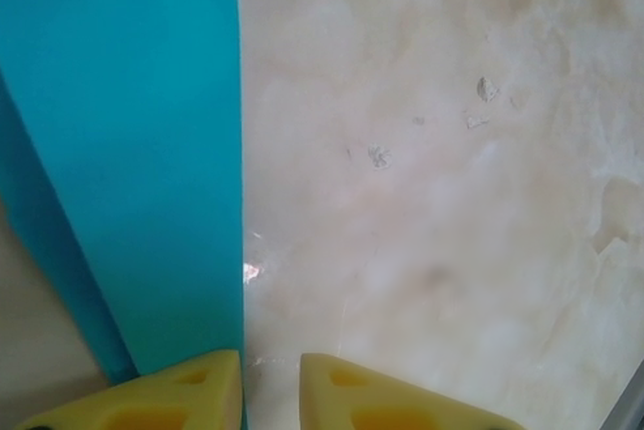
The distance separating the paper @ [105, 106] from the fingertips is two inches.
